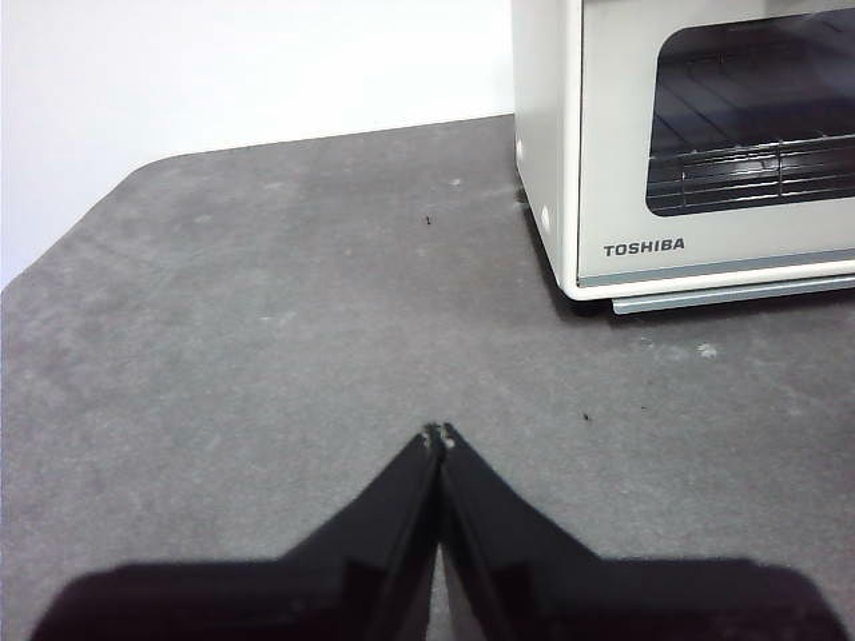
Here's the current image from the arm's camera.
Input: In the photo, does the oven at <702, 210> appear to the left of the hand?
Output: no
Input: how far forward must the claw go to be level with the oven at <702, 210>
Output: 0.204m
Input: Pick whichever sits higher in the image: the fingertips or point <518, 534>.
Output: the fingertips
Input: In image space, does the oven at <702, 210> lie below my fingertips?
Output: no
